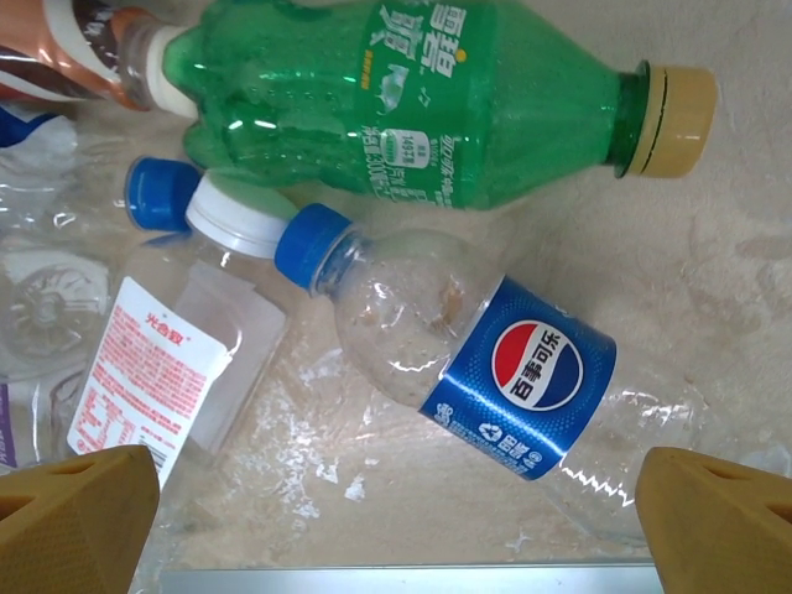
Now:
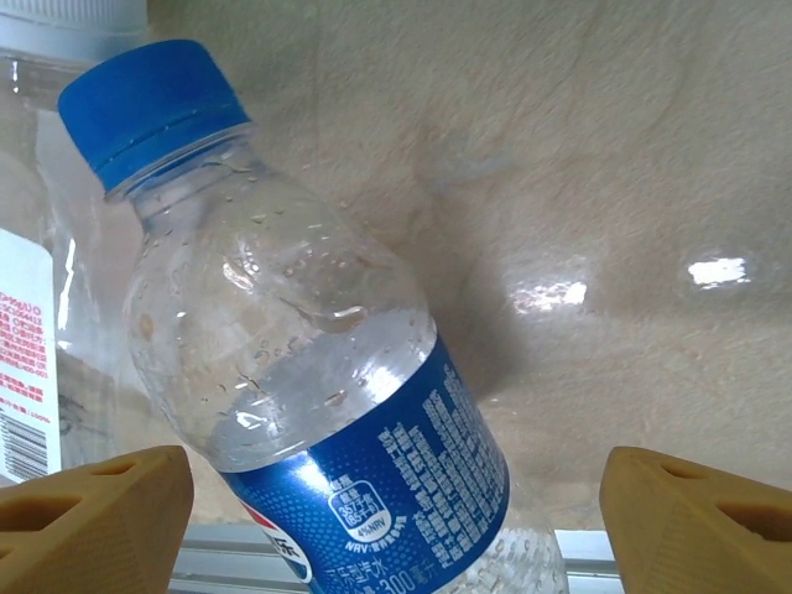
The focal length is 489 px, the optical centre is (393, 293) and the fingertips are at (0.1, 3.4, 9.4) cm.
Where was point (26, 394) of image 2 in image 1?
[168, 428]
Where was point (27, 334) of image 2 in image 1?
[190, 391]
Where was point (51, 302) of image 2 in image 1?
[214, 374]
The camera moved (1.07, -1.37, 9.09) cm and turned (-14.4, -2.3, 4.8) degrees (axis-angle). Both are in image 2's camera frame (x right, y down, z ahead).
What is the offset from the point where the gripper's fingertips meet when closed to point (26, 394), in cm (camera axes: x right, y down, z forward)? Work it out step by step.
Same point in image 1: (168, 428)
Lens distortion: small
Without the rotation = (168, 428) rotated by (14.4, 2.3, -4.8) degrees = (206, 317)
Disparity in x = 206 - 26 = 180 px
Pixels from centre = 206 - 393 = -187 px
Depth = (focal length * move right - pixels from centre * move ahead) / disparity = (489 * 1.07 - (-187) * 9.09) / 180 = (523.23 - (-1699.83)) / 180 = 2223.06 / 180 = 12.4 cm
Right of the camera = (x - centre x) * depth / focal length = (26 - 393) * 12.4 / 489 = -9.3 cm
Down from the camera = (y - centre y) * depth / focal length = (394 - 293) * 12.4 / 489 = 2.6 cm
From the fingertips = (right, down, depth) - fingertips = (-9.3, 2.6, 12.4) - (0.1, 3.4, 9.4) = (-9.4, -0.8, 3.0) cm
Would the fingertips close on that exact spot? no
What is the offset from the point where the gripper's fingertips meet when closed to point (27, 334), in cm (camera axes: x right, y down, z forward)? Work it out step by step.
Same point in image 1: (190, 391)
Lens distortion: small
Without the rotation = (190, 391) rotated by (14.4, 2.3, -4.8) degrees = (220, 282)
Disparity in x = 220 - 27 = 193 px
Pixels from centre = 220 - 393 = -173 px
Depth = (focal length * move right - pixels from centre * move ahead) / disparity = (489 * 1.07 - (-173) * 9.09) / 193 = (523.23 - (-1572.57)) / 193 = 2095.8 / 193 = 10.9 cm
Right of the camera = (x - centre x) * depth / focal length = (27 - 393) * 10.9 / 489 = -8.2 cm
Down from the camera = (y - centre y) * depth / focal length = (334 - 293) * 10.9 / 489 = 0.9 cm
From the fingertips = (right, down, depth) - fingertips = (-8.2, 0.9, 10.9) - (0.1, 3.4, 9.4) = (-8.3, -2.5, 1.5) cm
Would the fingertips close on that exact spot? no
